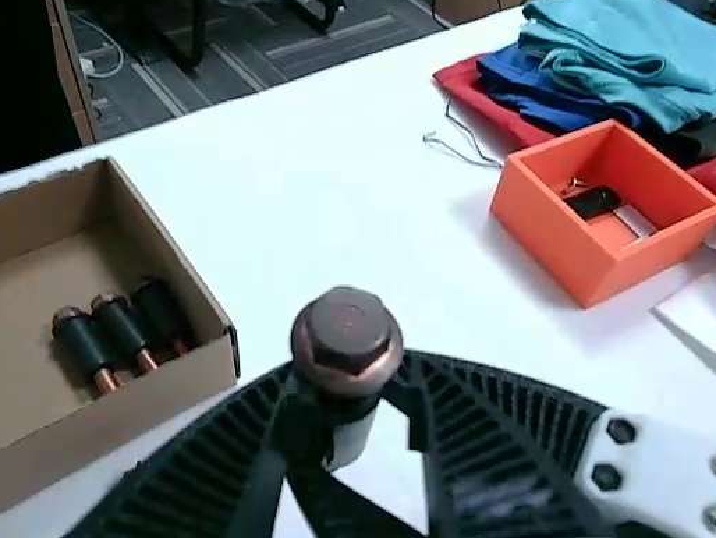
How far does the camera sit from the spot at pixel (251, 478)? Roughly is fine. The spot at pixel (251, 478) sits about 10cm away.
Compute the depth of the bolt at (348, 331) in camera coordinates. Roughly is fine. Roughly 13cm.
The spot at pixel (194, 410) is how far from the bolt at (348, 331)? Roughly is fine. Somewhere around 23cm.
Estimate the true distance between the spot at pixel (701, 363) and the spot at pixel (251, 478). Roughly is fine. It comes to 36cm.
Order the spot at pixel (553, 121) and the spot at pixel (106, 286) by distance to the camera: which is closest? The nearer one is the spot at pixel (106, 286).
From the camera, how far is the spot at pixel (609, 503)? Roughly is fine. Estimated at 12cm.
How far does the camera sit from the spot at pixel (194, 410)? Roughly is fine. Roughly 33cm from the viewpoint.
